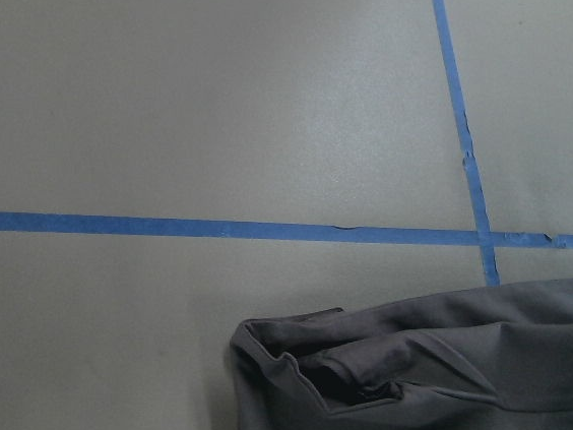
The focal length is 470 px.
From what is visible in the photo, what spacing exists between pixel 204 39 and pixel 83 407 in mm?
227

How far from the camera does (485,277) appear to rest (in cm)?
29.2

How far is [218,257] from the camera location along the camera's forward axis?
261mm

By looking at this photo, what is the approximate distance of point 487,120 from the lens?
1.112ft

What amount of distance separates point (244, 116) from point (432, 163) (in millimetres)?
127

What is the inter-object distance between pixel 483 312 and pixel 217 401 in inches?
6.29

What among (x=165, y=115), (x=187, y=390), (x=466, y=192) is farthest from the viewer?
(x=466, y=192)

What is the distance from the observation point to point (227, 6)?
0.324 metres

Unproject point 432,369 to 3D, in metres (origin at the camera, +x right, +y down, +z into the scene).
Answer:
(0.079, 0.083, 0.253)

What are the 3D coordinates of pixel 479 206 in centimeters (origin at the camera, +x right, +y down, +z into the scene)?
(12.7, -0.5, 31.0)

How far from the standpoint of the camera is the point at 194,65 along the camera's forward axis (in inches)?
11.89

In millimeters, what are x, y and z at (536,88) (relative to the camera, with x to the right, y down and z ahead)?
(192, -97, 362)

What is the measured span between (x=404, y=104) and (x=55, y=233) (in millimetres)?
233

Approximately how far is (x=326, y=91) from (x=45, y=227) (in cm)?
18.8

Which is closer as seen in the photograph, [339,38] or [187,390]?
[187,390]

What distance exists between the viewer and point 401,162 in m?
0.309

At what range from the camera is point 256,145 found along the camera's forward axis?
29.0 cm

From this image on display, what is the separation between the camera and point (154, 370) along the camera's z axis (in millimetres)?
234

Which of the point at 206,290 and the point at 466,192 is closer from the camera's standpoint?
the point at 206,290

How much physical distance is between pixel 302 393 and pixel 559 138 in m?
0.269

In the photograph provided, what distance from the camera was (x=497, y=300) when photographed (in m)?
0.282

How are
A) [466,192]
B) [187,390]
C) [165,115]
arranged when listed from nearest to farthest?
[187,390] < [165,115] < [466,192]
